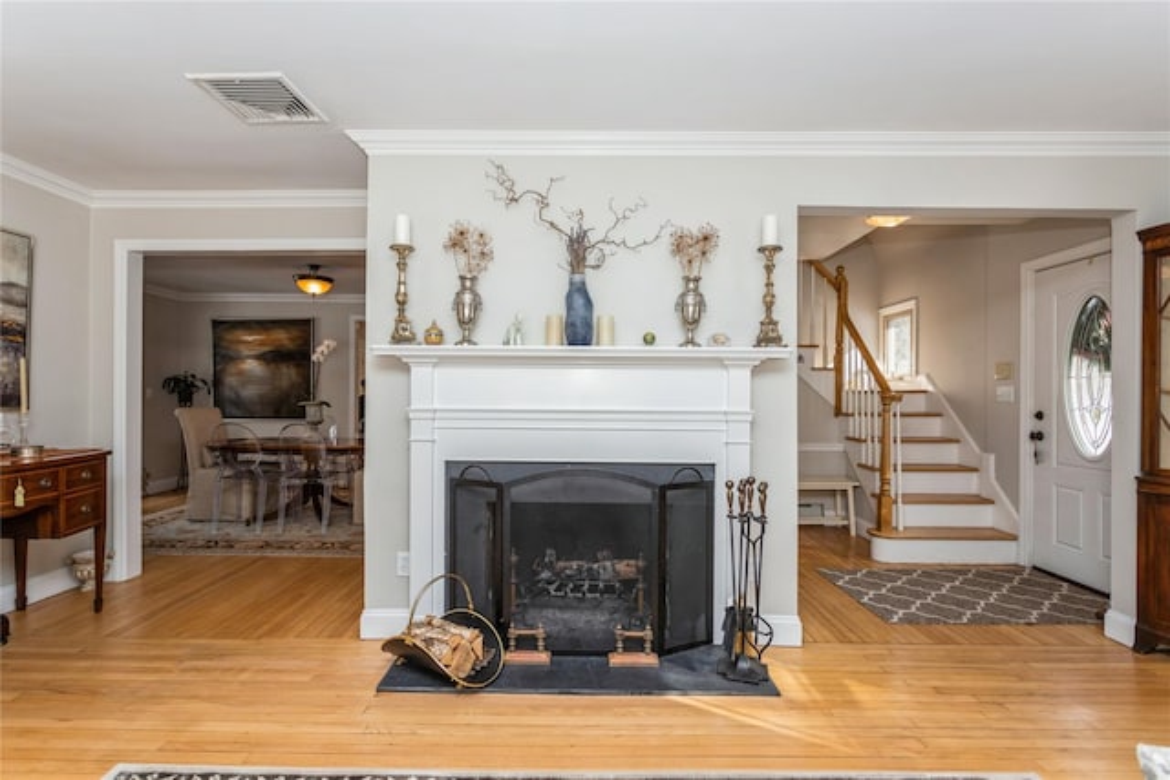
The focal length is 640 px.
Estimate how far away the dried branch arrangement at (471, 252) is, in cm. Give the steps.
Edge pixels: (466, 221), (466, 275)
Actual size ≈ 26.2 cm
Size in the image = 275 − 221 = 54 px
Distance from the camera = focal length × actual size ÷ size in the image = 640 × 26.2 ÷ 54 = 310.5 cm
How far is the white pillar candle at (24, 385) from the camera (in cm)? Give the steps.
Edge pixels: (23, 357), (24, 413)
Actual size ≈ 28.7 cm
Size in the image = √((24 − 23)² + (413 − 357)²) = 56 px
Distance from the camera = focal length × actual size ÷ size in the image = 640 × 28.7 ÷ 56 = 328.0 cm
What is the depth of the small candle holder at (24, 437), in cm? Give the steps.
Edge pixels: (27, 413), (26, 459)
Actual size ≈ 23.6 cm
Size in the image = √((27 − 26)² + (459 − 413)²) = 46 px
Distance from the camera = focal length × actual size ÷ size in the image = 640 × 23.6 ÷ 46 = 328.3 cm
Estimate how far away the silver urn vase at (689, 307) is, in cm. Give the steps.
Edge pixels: (690, 275), (690, 346)
Actual size ≈ 33.3 cm
Size in the image = 346 − 275 = 71 px
Distance from the camera = focal length × actual size ÷ size in the image = 640 × 33.3 ÷ 71 = 300.2 cm
